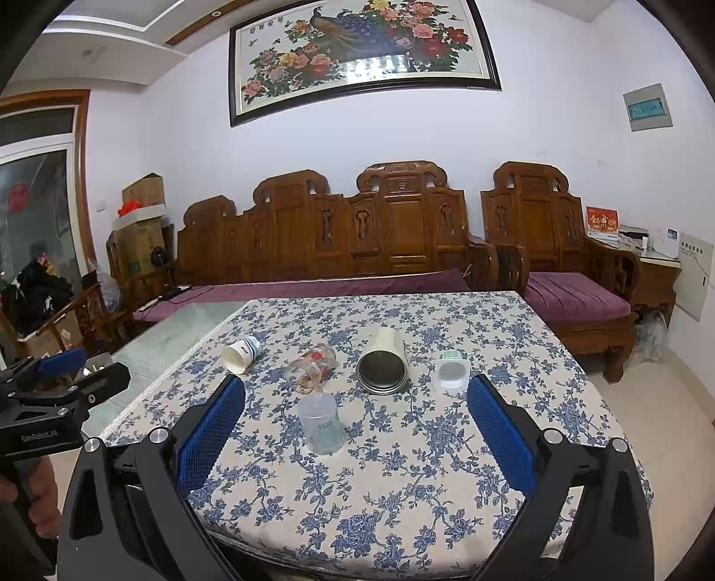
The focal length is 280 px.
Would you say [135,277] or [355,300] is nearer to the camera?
[355,300]

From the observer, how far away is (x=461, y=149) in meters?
1.35

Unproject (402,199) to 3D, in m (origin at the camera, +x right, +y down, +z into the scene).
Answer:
(0.267, -0.584, 1.483)

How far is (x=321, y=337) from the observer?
704 millimetres

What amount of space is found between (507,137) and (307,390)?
5.581 feet

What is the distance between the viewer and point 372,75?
50.05 inches

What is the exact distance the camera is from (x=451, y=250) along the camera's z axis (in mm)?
1464

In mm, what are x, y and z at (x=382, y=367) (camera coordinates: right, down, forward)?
(47, 118, 484)

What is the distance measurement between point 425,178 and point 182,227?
1891mm

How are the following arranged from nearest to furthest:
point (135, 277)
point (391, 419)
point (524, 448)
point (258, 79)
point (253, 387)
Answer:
point (524, 448)
point (391, 419)
point (253, 387)
point (258, 79)
point (135, 277)

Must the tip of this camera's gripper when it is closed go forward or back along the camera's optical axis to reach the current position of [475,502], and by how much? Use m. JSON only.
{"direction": "forward", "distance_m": 0.117}

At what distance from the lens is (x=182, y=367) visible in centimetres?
59.5

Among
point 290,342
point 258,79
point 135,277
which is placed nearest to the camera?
point 290,342

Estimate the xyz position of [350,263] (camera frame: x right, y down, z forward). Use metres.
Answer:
(-0.035, -0.221, 1.599)

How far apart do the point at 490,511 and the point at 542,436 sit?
0.940ft

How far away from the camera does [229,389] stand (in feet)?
0.31

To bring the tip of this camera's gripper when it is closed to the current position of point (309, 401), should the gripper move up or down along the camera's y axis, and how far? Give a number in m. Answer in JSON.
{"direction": "down", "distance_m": 0.104}

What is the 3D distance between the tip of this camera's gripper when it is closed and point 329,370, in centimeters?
43.3

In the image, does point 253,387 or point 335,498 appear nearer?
point 335,498

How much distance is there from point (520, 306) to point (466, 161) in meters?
1.06

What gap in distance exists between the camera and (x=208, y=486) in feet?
0.95

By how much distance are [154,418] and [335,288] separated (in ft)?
3.64

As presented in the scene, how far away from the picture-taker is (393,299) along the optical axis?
2.943 ft

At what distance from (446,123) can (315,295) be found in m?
1.26

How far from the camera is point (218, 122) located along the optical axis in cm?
154.1

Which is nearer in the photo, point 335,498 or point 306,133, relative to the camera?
point 335,498

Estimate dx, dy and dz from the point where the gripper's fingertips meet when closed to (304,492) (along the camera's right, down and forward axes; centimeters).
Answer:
(-6.9, 21.6, 16.6)
